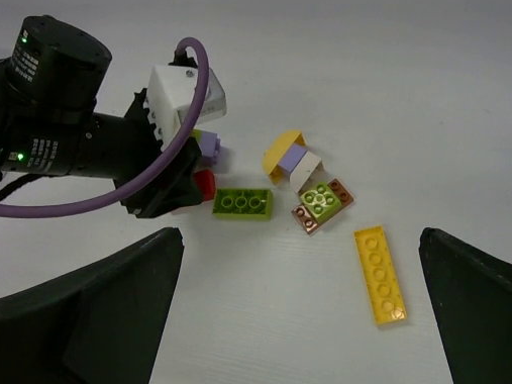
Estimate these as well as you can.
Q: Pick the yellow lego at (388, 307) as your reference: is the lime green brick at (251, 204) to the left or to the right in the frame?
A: Left.
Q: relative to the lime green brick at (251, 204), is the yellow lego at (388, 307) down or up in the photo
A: Down.
